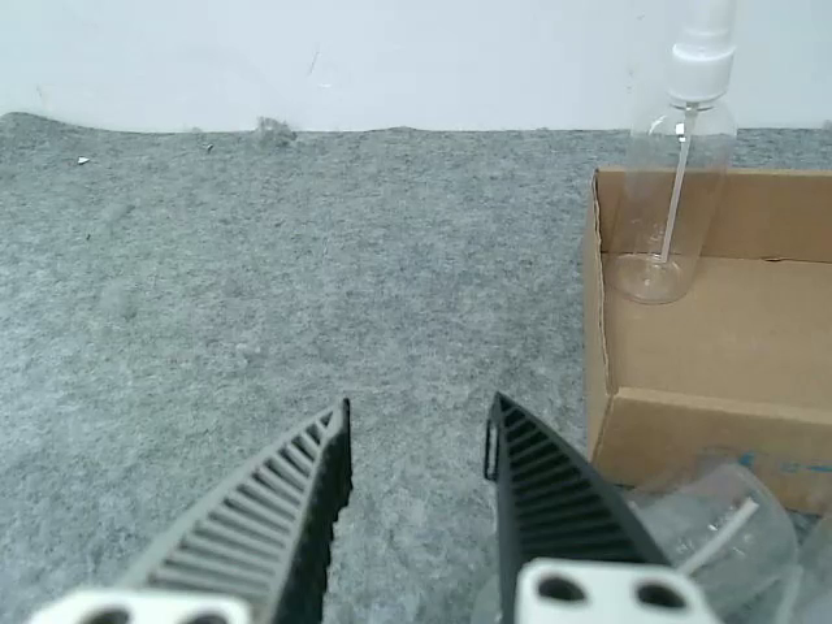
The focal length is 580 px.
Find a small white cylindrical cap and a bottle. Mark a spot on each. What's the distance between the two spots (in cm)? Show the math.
Small white cylindrical cap: pixel (703, 51), depth ≈ 21.0 cm
Bottle: pixel (680, 150), depth ≈ 22.5 cm
Difference across the image ≈ 3.1 cm
Depth difference = 22.5 − 21.0 = 1.5 cm
Total distance = √(difference across the image² + depth difference²) = √(3.1² + 1.5²) = 3.4 cm
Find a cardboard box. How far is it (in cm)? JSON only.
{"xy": [723, 369], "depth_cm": 23.2}
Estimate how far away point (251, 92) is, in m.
0.41
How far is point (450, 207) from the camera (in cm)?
30.6
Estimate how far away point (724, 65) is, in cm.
21.1
